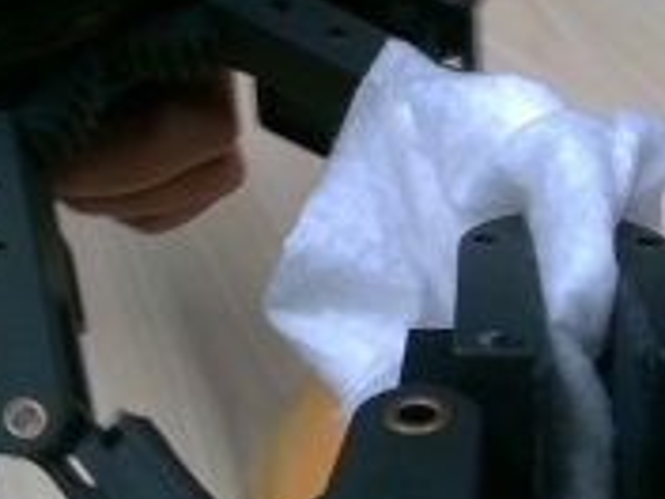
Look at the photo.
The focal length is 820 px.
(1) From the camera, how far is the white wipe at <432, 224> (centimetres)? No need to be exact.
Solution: 11 centimetres
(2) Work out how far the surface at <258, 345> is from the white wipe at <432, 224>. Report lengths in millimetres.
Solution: 166 millimetres
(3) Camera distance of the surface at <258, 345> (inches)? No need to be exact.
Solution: 11 inches
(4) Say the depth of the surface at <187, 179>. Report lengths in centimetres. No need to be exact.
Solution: 18 centimetres
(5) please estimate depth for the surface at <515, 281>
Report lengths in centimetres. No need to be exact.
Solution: 8 centimetres
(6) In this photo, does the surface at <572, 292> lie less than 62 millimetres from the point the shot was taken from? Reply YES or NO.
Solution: NO
